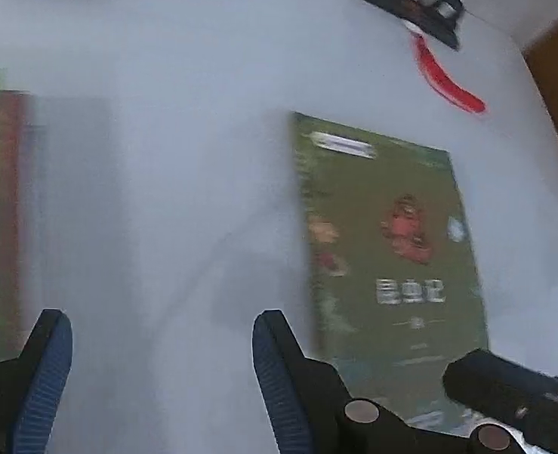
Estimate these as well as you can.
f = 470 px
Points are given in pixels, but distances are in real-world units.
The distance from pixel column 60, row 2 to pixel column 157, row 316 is 0.214 m.
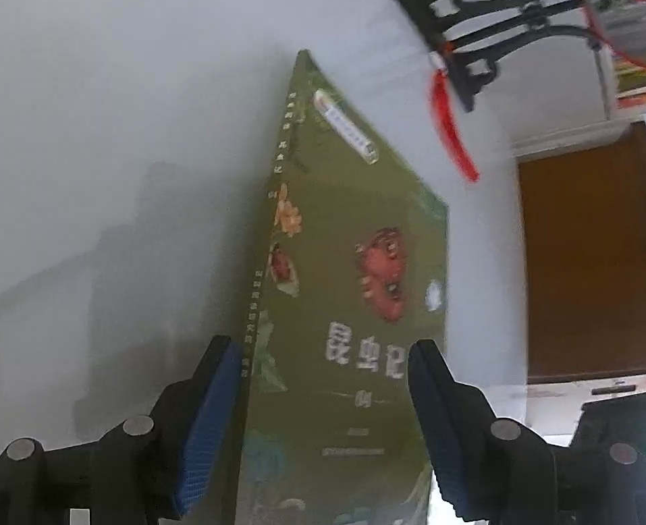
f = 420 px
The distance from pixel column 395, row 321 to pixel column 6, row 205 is 0.179 m.
